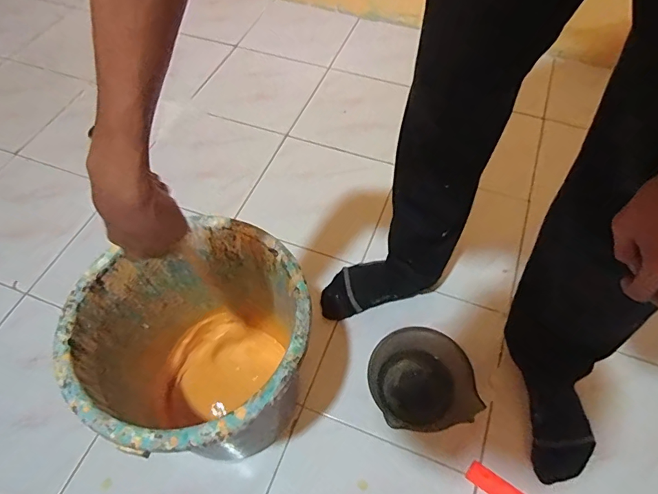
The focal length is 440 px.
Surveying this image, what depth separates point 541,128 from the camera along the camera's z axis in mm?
1144

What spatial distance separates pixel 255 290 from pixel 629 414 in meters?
0.690

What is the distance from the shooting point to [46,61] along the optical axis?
1.266 metres

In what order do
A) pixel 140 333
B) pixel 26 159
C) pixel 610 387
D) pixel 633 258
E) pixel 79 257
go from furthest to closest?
1. pixel 26 159
2. pixel 79 257
3. pixel 610 387
4. pixel 140 333
5. pixel 633 258

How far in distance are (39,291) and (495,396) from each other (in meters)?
0.894

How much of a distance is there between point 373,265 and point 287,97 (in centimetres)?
58.3

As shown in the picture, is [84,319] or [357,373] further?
[357,373]

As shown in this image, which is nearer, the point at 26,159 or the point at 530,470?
the point at 530,470

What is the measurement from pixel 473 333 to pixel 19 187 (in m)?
1.078

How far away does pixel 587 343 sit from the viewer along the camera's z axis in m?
0.639

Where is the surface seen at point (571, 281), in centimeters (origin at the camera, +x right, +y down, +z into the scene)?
(33.6, 4.8, 61.4)

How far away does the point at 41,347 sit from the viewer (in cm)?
82.1

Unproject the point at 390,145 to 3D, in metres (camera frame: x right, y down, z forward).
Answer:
(0.154, -0.252, 1.105)

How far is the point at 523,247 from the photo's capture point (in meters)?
0.938

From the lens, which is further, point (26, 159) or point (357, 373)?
point (26, 159)

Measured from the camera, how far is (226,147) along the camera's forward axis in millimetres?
1083

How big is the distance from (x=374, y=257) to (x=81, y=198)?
700 mm

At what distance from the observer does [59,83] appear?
1217 millimetres

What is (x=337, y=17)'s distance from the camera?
1489 mm

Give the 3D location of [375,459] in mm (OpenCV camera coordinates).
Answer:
(77, 350, 731)

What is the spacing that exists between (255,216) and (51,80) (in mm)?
754

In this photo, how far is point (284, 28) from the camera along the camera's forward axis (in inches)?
58.25

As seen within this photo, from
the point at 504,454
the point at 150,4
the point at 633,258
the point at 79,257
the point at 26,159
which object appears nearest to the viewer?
the point at 150,4
